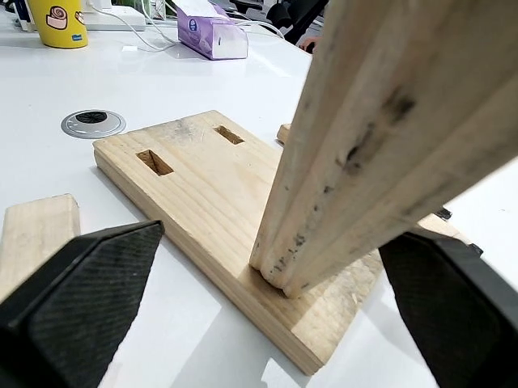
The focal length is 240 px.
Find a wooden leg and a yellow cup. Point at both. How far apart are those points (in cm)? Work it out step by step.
Wooden leg: pixel (405, 119), depth ≈ 4.6 cm
Yellow cup: pixel (58, 18), depth ≈ 36.8 cm
Offset in the image plane ≈ 44.3 cm
Depth offset = 36.8 - 4.6 = 32.2 cm
Total distance = sqrt(offset in the image plane^2 + depth offset^2) = sqrt(44.3^2 + 32.2^2) = 54.8 cm
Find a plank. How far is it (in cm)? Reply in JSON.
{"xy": [40, 225], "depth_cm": 14.5}
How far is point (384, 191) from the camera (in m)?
0.06
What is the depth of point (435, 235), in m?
0.07
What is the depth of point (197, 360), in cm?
13.1
